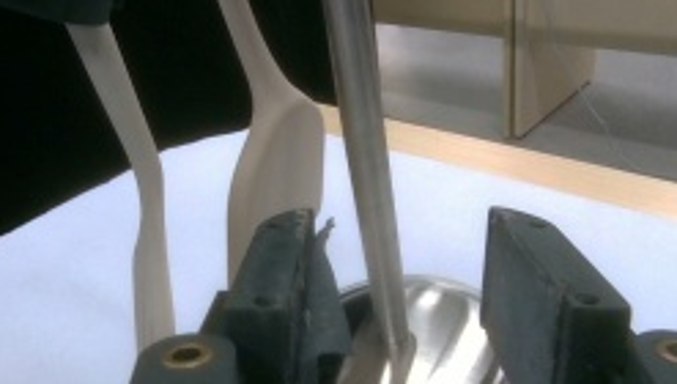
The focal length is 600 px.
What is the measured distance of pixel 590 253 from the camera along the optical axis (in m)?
0.407

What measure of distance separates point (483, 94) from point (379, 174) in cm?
178.9

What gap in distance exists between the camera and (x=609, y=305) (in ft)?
0.230

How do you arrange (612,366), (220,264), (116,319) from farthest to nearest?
(220,264) → (116,319) → (612,366)

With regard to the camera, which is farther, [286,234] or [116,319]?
[116,319]

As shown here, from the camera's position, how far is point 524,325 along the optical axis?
8.3 cm

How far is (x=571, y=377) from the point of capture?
0.071m

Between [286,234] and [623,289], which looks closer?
[286,234]

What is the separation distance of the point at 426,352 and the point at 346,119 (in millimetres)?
159

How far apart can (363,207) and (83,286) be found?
275 millimetres

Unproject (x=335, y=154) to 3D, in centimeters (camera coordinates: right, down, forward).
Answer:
(-0.2, -3.6, 58.3)

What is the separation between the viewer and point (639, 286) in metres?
0.373

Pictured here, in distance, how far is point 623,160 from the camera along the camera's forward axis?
160.6cm

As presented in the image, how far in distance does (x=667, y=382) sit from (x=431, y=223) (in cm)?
40.6

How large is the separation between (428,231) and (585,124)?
1533mm

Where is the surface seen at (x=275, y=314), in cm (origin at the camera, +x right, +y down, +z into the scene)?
(-0.8, 1.5, 7.4)

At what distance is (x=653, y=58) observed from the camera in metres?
2.147

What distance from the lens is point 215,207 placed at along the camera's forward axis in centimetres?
53.6

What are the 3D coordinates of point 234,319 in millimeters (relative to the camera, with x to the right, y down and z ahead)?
(-13, 16, 75)

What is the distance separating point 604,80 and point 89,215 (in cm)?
192.7

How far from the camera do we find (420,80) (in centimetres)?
216.7

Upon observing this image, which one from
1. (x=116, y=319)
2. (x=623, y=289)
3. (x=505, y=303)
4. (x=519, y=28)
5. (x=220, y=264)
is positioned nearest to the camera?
(x=505, y=303)

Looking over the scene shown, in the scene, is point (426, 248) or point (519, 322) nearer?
point (519, 322)
